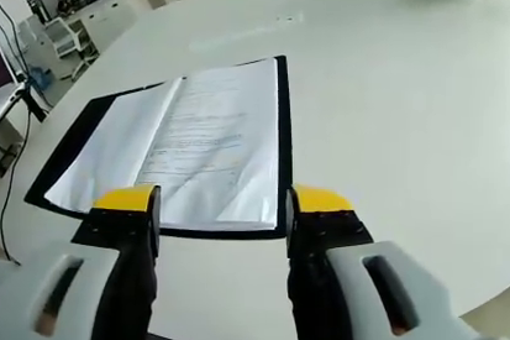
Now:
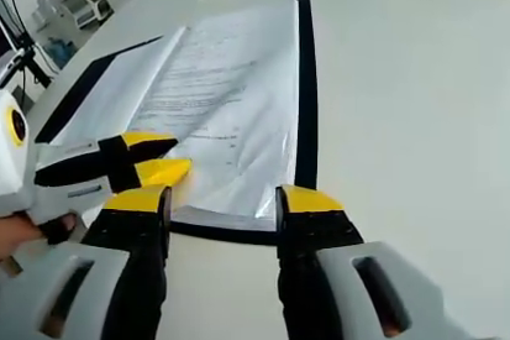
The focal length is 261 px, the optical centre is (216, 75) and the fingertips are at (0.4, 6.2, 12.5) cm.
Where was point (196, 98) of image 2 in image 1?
[199, 138]
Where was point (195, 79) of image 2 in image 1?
[196, 123]
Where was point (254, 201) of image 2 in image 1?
[257, 210]
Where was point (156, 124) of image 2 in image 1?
[167, 158]
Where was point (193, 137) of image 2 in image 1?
[202, 172]
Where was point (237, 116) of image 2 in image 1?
[235, 155]
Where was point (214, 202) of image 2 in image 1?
[223, 214]
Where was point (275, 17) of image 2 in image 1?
[259, 75]
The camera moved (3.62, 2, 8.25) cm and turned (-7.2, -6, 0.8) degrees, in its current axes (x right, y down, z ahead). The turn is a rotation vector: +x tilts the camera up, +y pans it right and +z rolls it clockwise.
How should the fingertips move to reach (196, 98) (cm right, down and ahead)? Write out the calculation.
Match in image 1: (199, 138)
Lens distortion: small
Without the rotation = (199, 138) rotated by (7.2, 6, -0.8) degrees = (227, 104)
Shift in x = 227 − 196 = 31 px
Pixels from centre = 227 − 216 = 11 px
Depth = (focal length × move right − pixels from centre × move ahead) ÷ shift = (261 × 3.62 − 11 × 8.25) ÷ 31 = (944.82 − 90.75) ÷ 31 = 854.07 ÷ 31 = 27.6 cm
Right of the camera = (x − centre x) × depth ÷ focal length = (196 − 216) × 27.6 ÷ 261 = -2.1 cm
Down from the camera = (y − centre y) × depth ÷ focal length = (98 − 75) × 27.6 ÷ 261 = 2.4 cm
From the fingertips = (right, down, depth) − fingertips = (-2.1, 2.4, 27.6) − (0.4, 6.2, 12.5) = (-2.5, -3.8, 15.1) cm
Between the fingers? no
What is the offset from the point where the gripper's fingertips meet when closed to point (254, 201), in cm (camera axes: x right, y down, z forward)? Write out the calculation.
Match in image 1: (257, 210)
Lens distortion: too large to triangulate
Depth ≈ 15.1 cm
Right of the camera ≈ 2.4 cm
Down from the camera ≈ 8.0 cm
From the fingertips = (right, down, depth) − fingertips = (2.4, 8.0, 15.1) − (0.4, 6.2, 12.5) = (2.0, 1.8, 2.6) cm
Between the fingers? no
